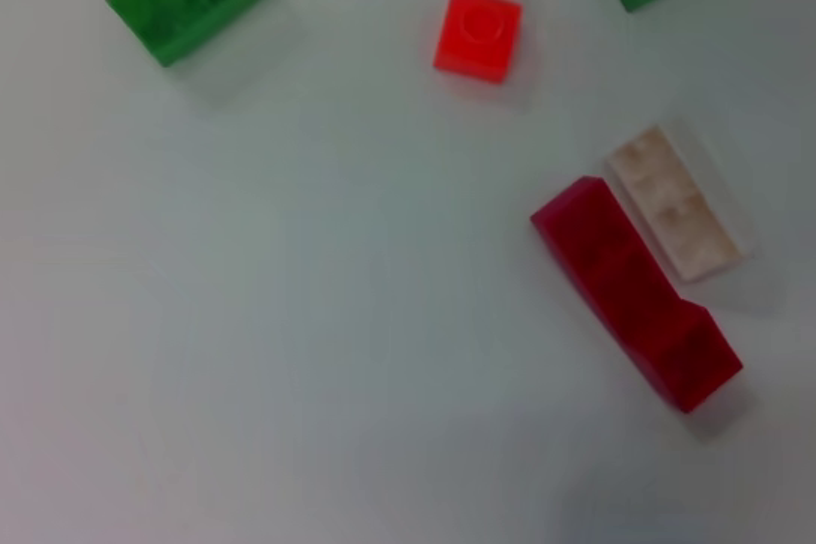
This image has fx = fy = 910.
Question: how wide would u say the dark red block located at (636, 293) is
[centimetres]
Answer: The real width of the dark red block located at (636, 293) is roughly 1.6 centimetres.

